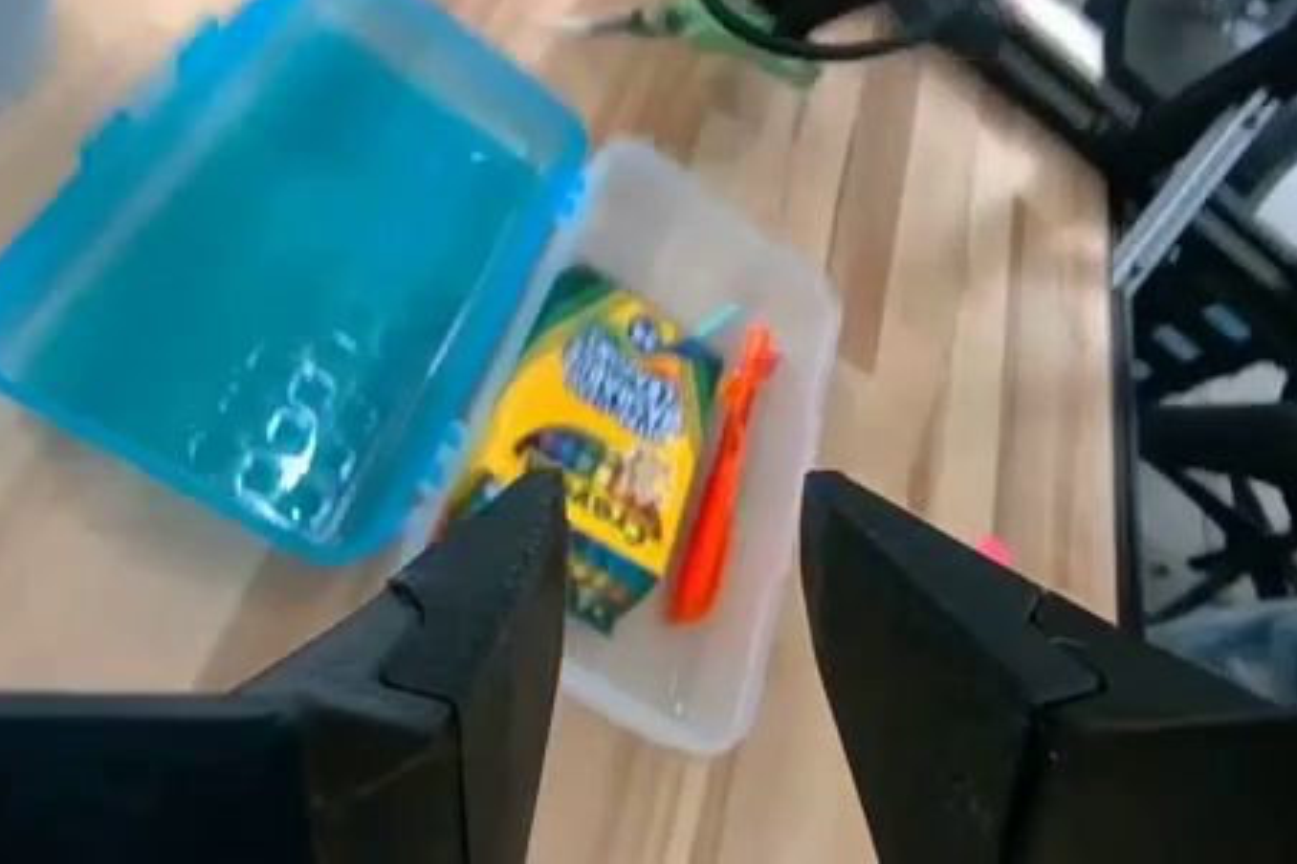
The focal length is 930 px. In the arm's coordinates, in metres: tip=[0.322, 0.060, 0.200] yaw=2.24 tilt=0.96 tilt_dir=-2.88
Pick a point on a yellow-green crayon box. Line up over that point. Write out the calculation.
Yellow-green crayon box: at (604, 400)
Spot straight below the gripper: (299, 727)
Gap right in the image ~ 0.078 m
Gap up in the image ~ 0.107 m
Image right, in the arm's axes = (cos(yaw), sin(yaw)) = (cos(2.24), sin(2.24)) = (-0.620, 0.784)
Image up, in the arm's axes = (-sin(yaw), cos(yaw)) = (-0.784, -0.620)
Move = gap right * image right + gap up * image up = 0.078 * (-0.620, 0.784) + 0.107 * (-0.784, -0.620) = (-0.132, -0.005) m
Target = tip + move = (0.322, 0.060) + (-0.132, -0.005) = (0.190, 0.055) m
Length of the move = sqrt((-0.132)**2 + (-0.005)**2) = 0.132 m
Lined up already (within 0.02 m)? 0.132 >= 0.02, so no
